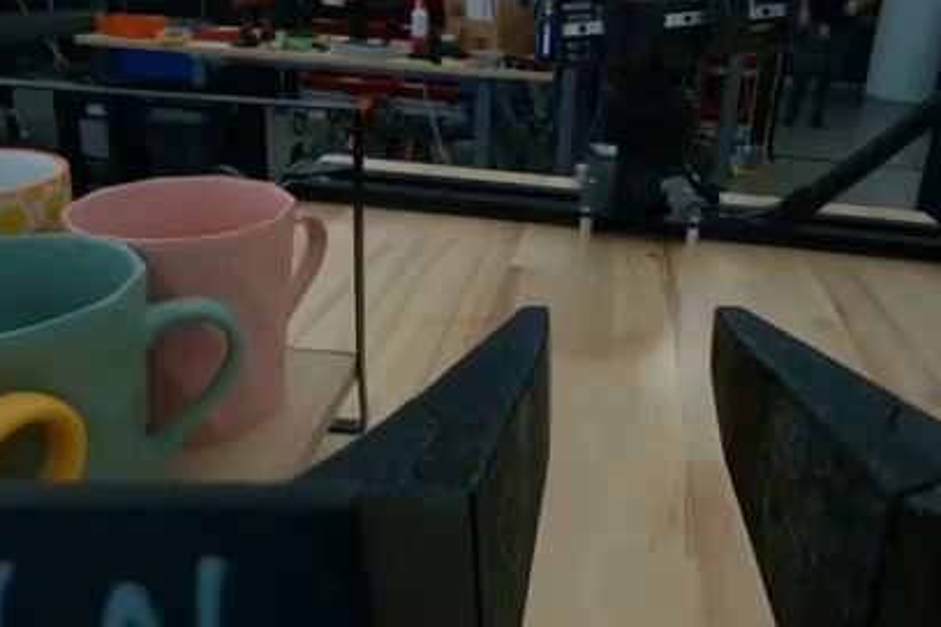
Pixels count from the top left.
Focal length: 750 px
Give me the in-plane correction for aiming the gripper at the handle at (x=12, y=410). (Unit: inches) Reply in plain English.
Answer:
In the wrist camera view, aligning the jaws with the handle at (x=12, y=410) takes a move of 6.4 inches left and 2.4 inches down.
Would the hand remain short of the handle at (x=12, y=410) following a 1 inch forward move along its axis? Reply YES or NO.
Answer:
YES
